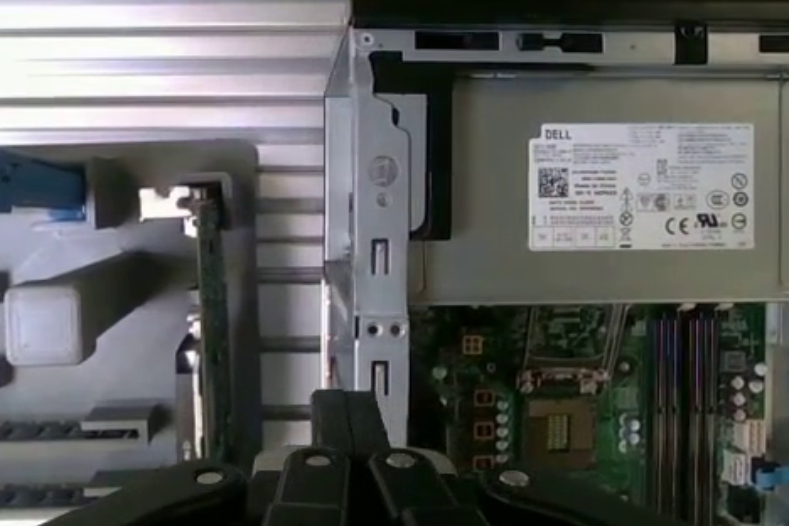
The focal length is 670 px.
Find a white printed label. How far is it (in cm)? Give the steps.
Position in the image: (612, 186)
Opposite edges: (528, 187), (752, 187)
Apparent size = 752 − 528 = 224 px
Physical size ≈ 7.7 cm
Distance = focal length × physical size ÷ apparent size = 670 × 7.7 ÷ 224 = 23.0 cm
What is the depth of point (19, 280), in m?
0.369
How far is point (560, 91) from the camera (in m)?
0.222
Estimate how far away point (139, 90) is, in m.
0.376
